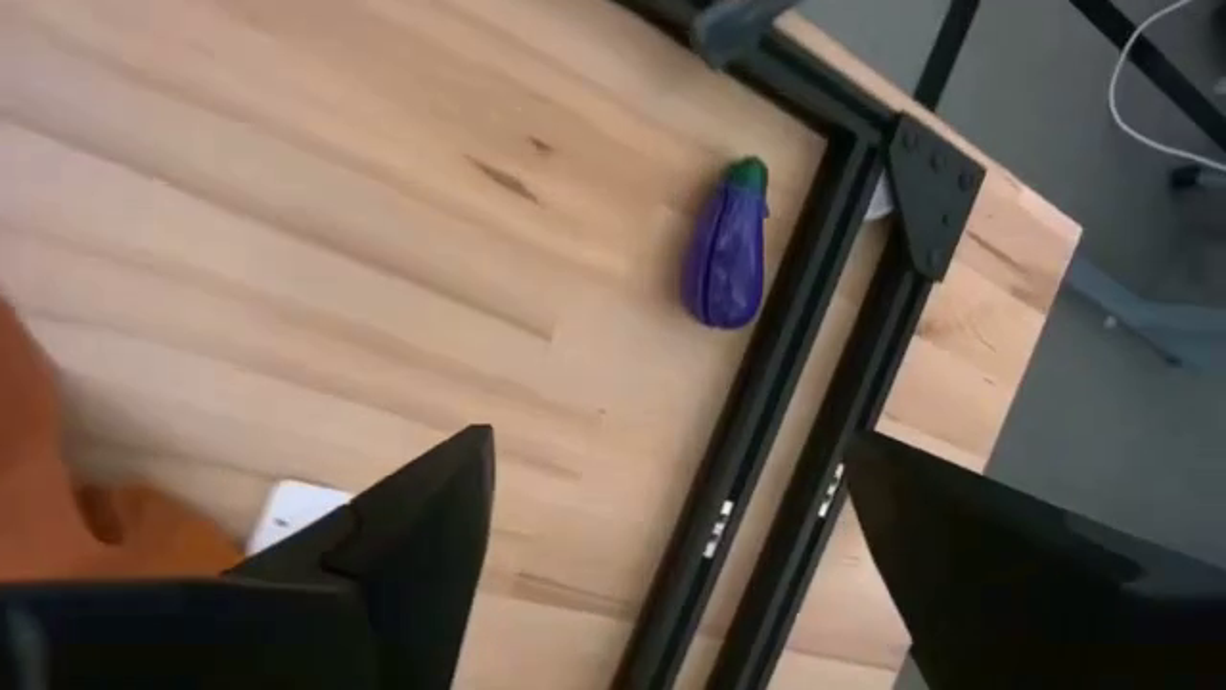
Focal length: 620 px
Question: Ignore everything else; how wide is the purple eggplant, in cm? Round it. Tell me briefly.
Answer: Probably around 3 centimeters.

Question: In this picture, how far from the camera is the orange cloth, in cm? Round it. Answer in a sentence.
Answer: Its depth is about 18 centimeters.

Question: How long would a straight line from the orange cloth located at x=83, y=533 to the purple eggplant located at x=725, y=271 be, in cm? Round it. Tell me briefly.
Answer: Around 24 centimeters.

Question: Camera-to-purple eggplant range, in cm? Round it. Answer in a sentence.
Answer: It's roughly 26 centimeters from the lens.

